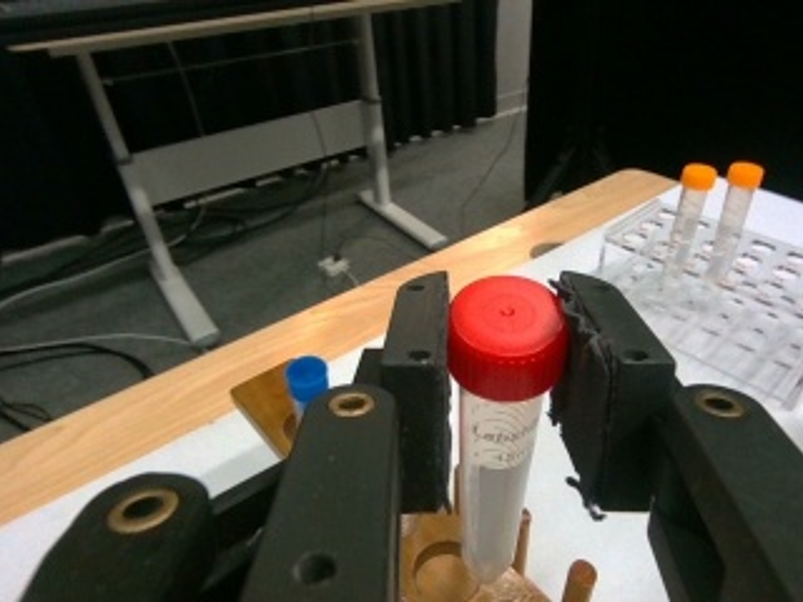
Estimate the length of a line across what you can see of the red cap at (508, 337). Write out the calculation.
Actual size ≈ 2.1 cm
Opposite edges: (508, 277), (508, 400)
Size in pixels = 400 − 277 = 123 px
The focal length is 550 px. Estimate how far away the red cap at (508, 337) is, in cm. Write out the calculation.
Depth = focal length × actual size ÷ size in pixels = 550 × 2.1 ÷ 123 = 9.4 cm
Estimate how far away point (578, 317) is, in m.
0.085
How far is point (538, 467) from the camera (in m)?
0.320
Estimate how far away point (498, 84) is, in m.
2.749
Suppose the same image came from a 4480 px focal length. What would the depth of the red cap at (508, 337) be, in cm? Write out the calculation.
Depth = focal length × actual size ÷ size in pixels = 4480 × 2.1 ÷ 123 = 76.5 cm
